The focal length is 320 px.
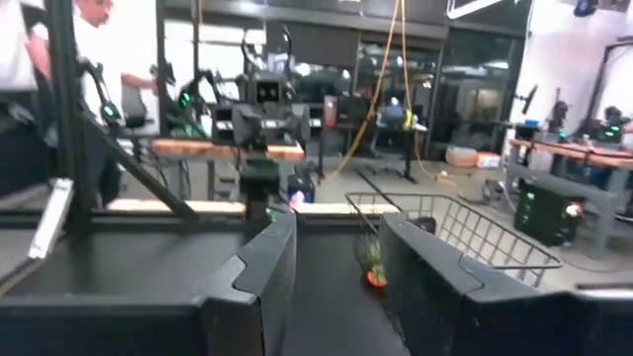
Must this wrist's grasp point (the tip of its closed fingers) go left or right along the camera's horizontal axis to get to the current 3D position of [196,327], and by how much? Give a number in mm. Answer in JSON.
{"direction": "left", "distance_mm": 23}

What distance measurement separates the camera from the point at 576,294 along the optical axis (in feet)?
0.120

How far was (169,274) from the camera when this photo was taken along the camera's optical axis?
52.2 cm

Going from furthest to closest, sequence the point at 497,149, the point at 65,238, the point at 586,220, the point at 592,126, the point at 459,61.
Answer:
1. the point at 497,149
2. the point at 459,61
3. the point at 592,126
4. the point at 586,220
5. the point at 65,238

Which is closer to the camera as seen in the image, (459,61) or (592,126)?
(592,126)

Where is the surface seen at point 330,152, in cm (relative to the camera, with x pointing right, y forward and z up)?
(21.3, 430.2, 30.5)

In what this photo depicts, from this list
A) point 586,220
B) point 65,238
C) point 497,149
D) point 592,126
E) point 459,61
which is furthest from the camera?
point 497,149

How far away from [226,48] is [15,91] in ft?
6.850

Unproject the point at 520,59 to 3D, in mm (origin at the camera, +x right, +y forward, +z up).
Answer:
(3256, 5030, 1830)

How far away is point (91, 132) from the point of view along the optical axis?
611mm

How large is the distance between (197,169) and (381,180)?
227.6cm

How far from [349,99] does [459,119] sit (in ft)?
7.176

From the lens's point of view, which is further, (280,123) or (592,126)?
(592,126)

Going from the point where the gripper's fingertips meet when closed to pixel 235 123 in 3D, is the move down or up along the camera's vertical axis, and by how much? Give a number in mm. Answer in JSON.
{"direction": "up", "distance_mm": 100}

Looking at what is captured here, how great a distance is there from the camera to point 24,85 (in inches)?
115.81

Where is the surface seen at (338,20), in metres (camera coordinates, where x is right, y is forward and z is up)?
(0.308, 4.130, 2.004)

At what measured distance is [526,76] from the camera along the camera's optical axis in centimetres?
496.1

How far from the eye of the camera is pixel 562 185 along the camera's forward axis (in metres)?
2.815

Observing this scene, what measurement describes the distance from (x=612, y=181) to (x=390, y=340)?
122.31 inches

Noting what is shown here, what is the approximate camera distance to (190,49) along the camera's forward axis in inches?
147.33

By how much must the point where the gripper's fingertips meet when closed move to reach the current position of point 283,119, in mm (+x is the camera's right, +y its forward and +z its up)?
(-63, 425, 112)

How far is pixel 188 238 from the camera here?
2.128ft

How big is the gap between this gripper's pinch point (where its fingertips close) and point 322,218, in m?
0.683

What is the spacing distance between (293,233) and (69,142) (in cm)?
69.3

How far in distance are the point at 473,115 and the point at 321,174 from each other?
2.939 meters

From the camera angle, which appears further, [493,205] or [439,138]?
[439,138]

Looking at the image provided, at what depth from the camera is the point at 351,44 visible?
4.222 metres
